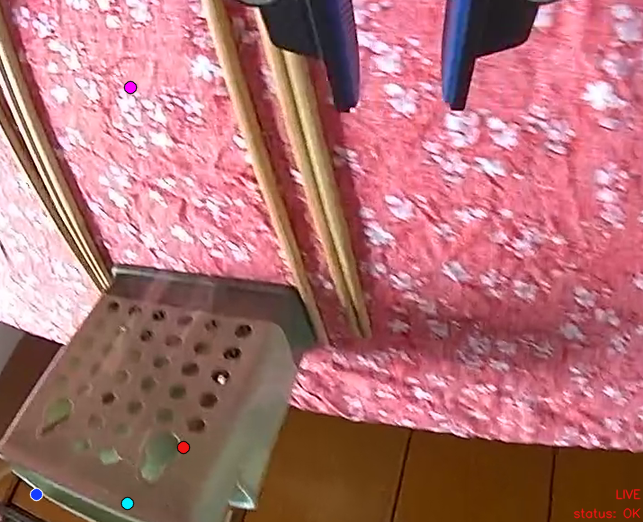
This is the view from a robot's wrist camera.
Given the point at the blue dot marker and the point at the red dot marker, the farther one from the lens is the point at the blue dot marker.
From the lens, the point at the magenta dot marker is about 22.3cm away.
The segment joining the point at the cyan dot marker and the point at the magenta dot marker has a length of 17.8cm.
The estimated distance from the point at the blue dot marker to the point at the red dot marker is 162.9cm.
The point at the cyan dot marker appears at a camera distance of 21.2cm.
